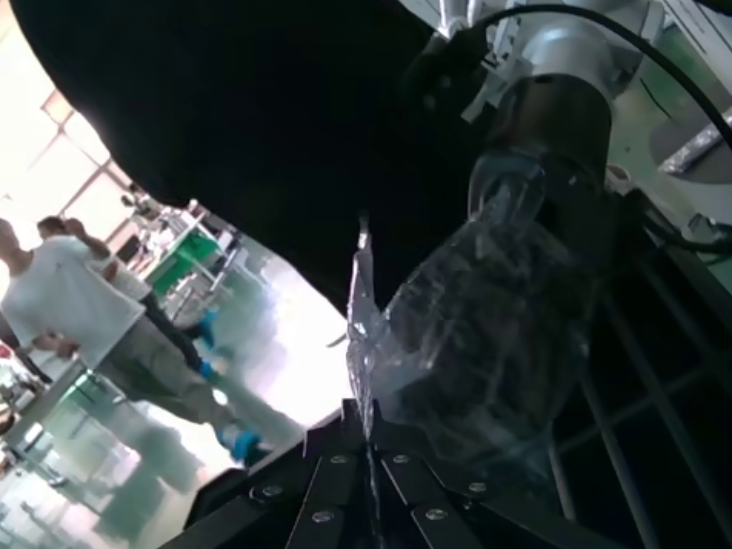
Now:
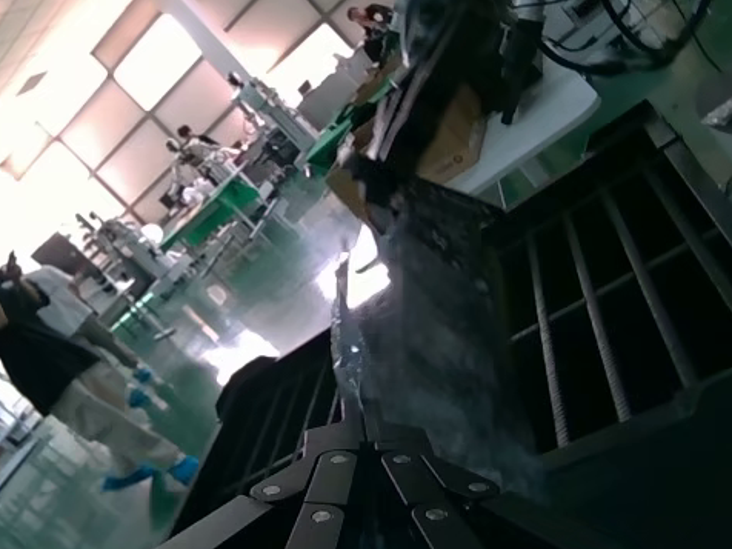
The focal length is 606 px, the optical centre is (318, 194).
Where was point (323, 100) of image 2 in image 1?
hidden
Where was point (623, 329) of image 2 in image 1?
[649, 469]
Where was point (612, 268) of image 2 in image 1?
[623, 385]
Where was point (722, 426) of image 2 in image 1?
out of view
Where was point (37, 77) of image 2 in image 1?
out of view
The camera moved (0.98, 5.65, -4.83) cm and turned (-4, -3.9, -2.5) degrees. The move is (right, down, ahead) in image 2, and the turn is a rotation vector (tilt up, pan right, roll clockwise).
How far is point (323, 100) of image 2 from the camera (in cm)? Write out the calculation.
In image 1: hidden, so can't triangulate
Depth ≈ 727.6 cm
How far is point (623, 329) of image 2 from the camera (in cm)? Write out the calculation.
In image 1: (649, 469)
Lens distortion: small
Corrected for the turn = (649, 469) rotated by (4, 3.9, 2.5) degrees = (682, 444)
Disparity in y = 444 - 329 = 115 px
Pixels from centre = 444 - 194 = 250 px
Depth = (focal length × move down - pixels from centre × move ahead) / disparity = (606 × 5.65 - 250 × (-4.83)) / 115 = (3423.9 - (-1207.5)) / 115 = 4631.4 / 115 = 40.3 cm
